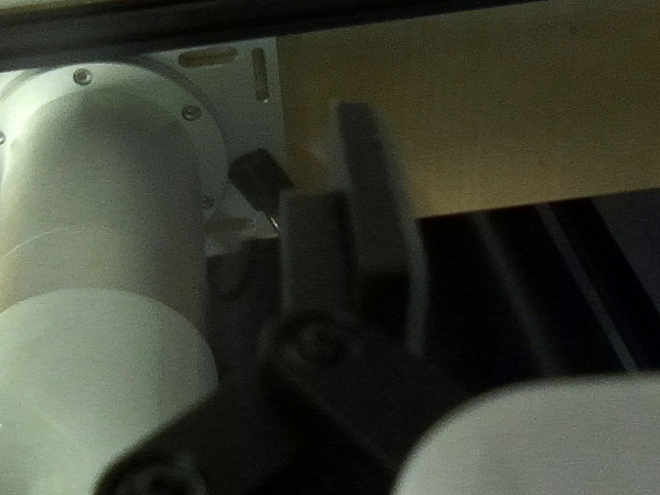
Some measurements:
How far is the surface at (135, 429) located from the surface at (66, 140)? Answer in a sentence.

The distance separating the surface at (135, 429) and the surface at (66, 140) is roughly 16.1 cm.

How far is the surface at (493, 57) located from the surface at (45, 311)? Answer in a sentence.

The distance separating the surface at (493, 57) and the surface at (45, 311) is roughly 26.3 cm.

How far is the surface at (427, 181) located from the surface at (377, 140)? Answer in a sentence.

The distance separating the surface at (427, 181) and the surface at (377, 140) is roughly 43.4 cm.

From the camera, how far is the surface at (377, 140)? Answer in a sentence.

In this image, the depth of the surface at (377, 140) is roughly 13.4 cm.

